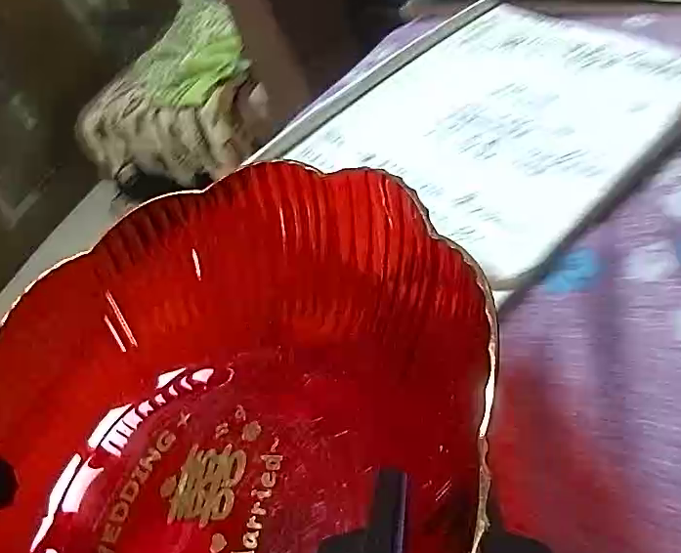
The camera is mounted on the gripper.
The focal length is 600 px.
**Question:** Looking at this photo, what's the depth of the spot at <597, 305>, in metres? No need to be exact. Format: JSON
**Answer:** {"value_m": 0.18}

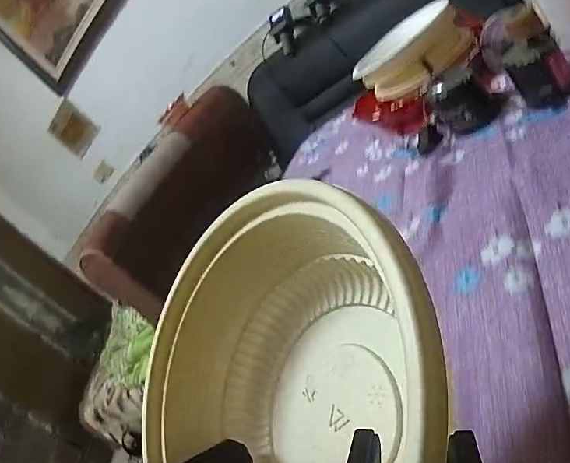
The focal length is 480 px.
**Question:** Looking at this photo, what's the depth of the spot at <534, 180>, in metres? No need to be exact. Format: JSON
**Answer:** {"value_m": 0.32}

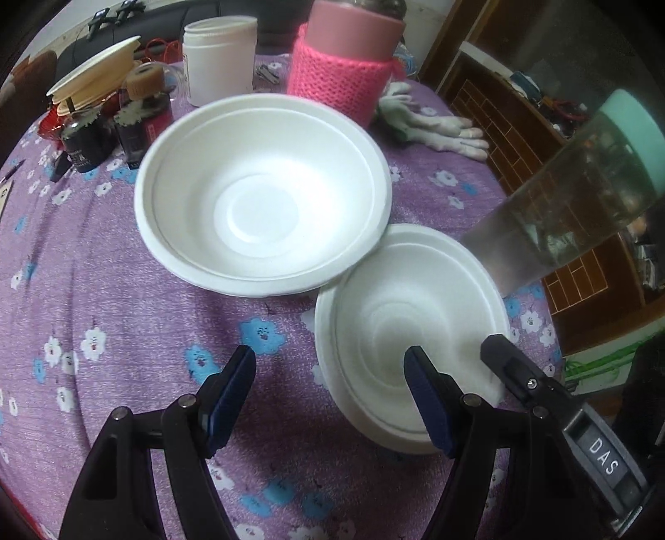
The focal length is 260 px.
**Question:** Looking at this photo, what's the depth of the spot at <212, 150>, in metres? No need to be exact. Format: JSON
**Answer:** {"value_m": 0.15}

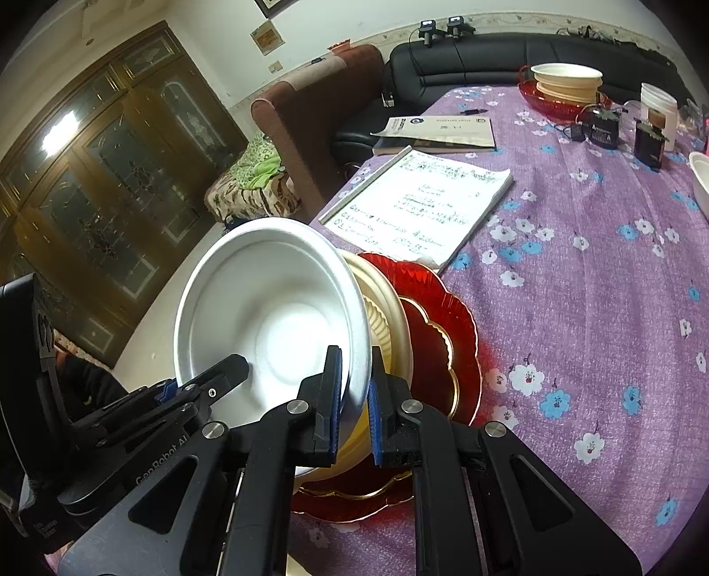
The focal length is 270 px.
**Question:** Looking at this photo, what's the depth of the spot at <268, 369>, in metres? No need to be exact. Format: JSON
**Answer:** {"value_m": 0.17}

